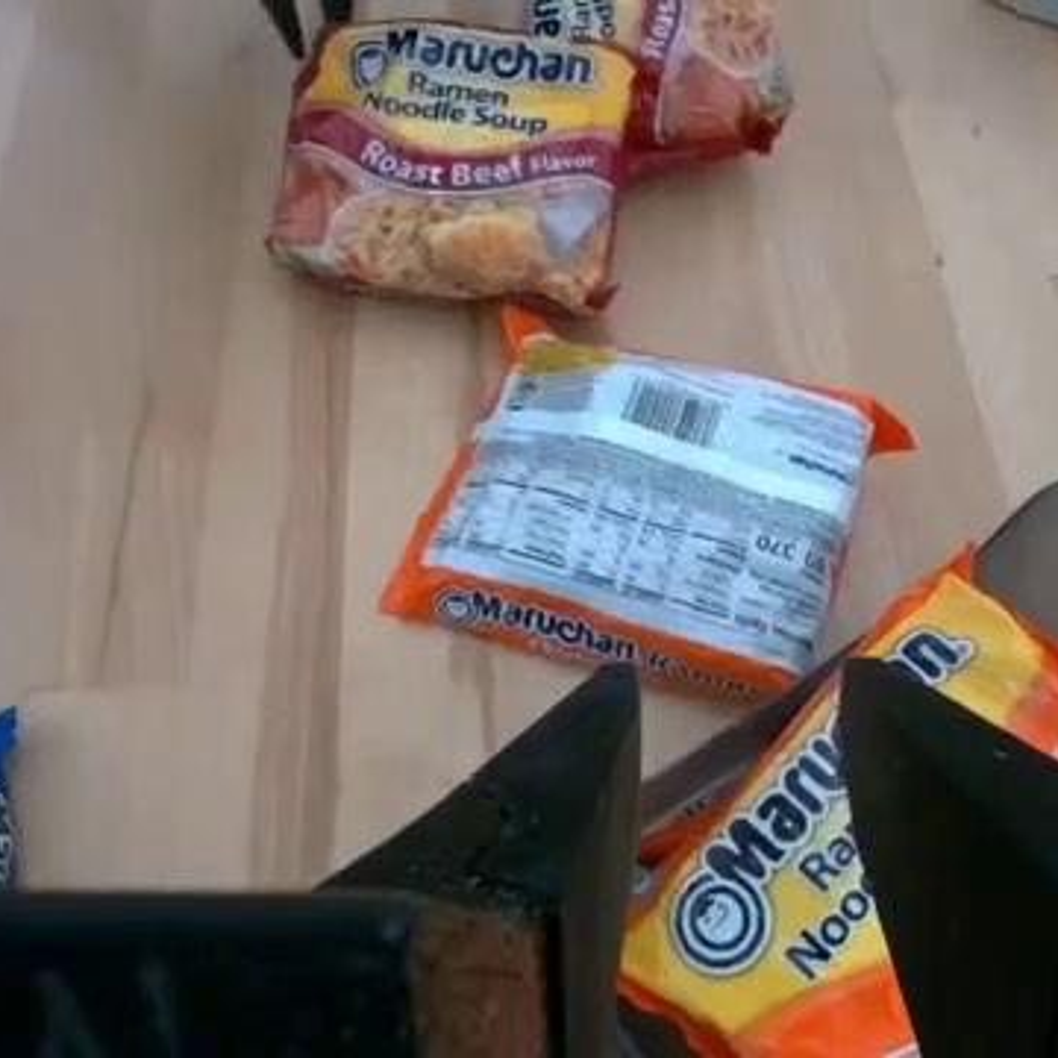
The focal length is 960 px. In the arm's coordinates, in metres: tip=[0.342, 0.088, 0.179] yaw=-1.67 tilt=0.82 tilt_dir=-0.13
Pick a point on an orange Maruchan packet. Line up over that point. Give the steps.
Orange Maruchan packet: pixel (774, 883)
Where the gripper would land: (672, 862)
Gap right in the picture ~ 0.023 m
Gap up in the picture ~ -0.006 m
Picture right, in the arm's axes = (cos(yaw), sin(yaw)) = (cos(-1.67), sin(-1.67)) = (-0.099, -0.995)
Picture up, in the arm's axes = (-sin(yaw), cos(yaw)) = (0.995, -0.099)
Move = gap right * picture right + gap up * picture up = 0.023 * (-0.099, -0.995) + (-0.006) * (0.995, -0.099) = (-0.008, -0.022) m
Goal = tip + move = (0.342, 0.088) + (-0.008, -0.022) = (0.334, 0.066) m
Distance to move = sqrt((-0.008)**2 + (-0.022)**2) = 0.023 m
Lined up before moving (within 0.02 m)? 0.023 >= 0.02, so no
